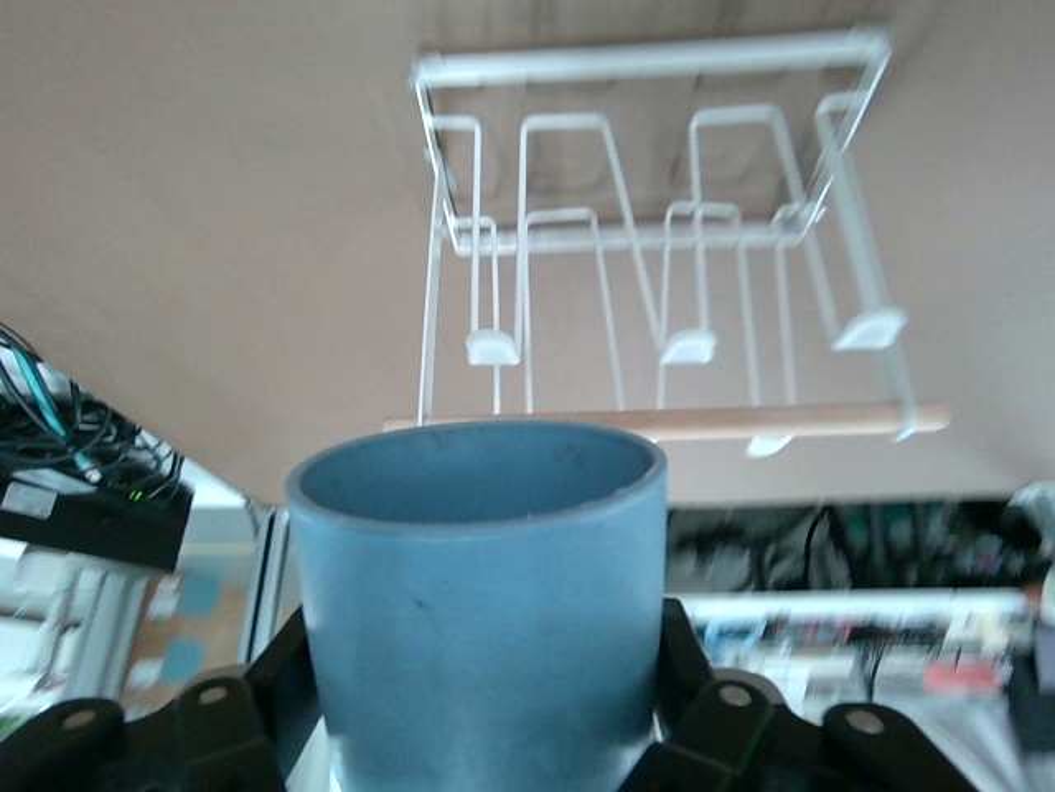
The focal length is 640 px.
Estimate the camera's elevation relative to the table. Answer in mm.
294 millimetres.
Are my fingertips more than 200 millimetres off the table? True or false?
True.
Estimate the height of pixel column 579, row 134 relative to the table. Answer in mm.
0 millimetres.
